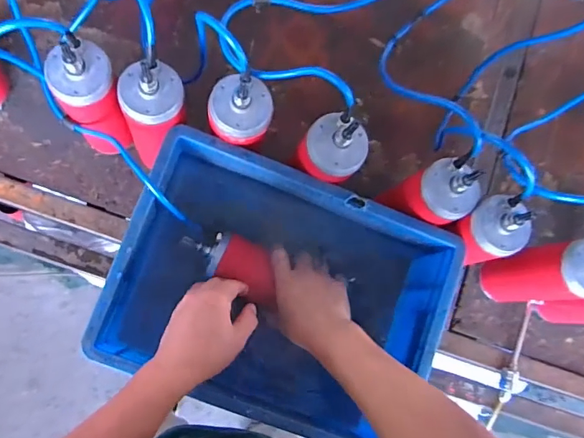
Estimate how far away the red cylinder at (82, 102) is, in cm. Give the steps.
Edges: (62, 40), (126, 147)
Physical size: about 16.2 cm
Size in pixels = sqrt((126 - 62)^2 + (147 - 40)^2) = 125 px
Focal length: about 440 px
Distance = focal length * physical size / size in pixels = 440 * 16.2 / 125 = 57.0 cm
